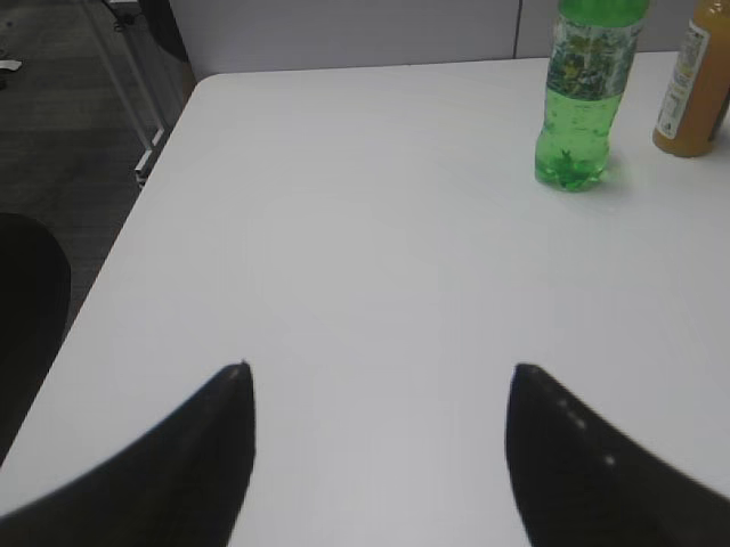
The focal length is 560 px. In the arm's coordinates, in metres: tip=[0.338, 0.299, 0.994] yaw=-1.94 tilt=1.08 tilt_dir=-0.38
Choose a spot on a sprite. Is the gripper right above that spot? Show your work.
Sprite: at (583, 101)
Spot straight below the gripper: below the image
Offset right in the image ~ 0.152 m
Offset up in the image ~ 0.298 m
Image right, in the arm's axes = (cos(yaw), sin(yaw)) = (cos(-1.94), sin(-1.94)) = (-0.361, -0.933)
Image up, in the arm's axes = (-sin(yaw), cos(yaw)) = (0.933, -0.361)
Move = offset right * image right + offset up * image up = 0.152 * (-0.361, -0.933) + 0.298 * (0.933, -0.361) = (0.223, -0.249) m
Target = tip + move = (0.338, 0.299) + (0.223, -0.249) = (0.561, 0.050) m
Length of the move = sqrt(0.223**2 + (-0.249)**2) = 0.334 m
Lined up (within 0.02 m)? 0.334 >= 0.02, so no
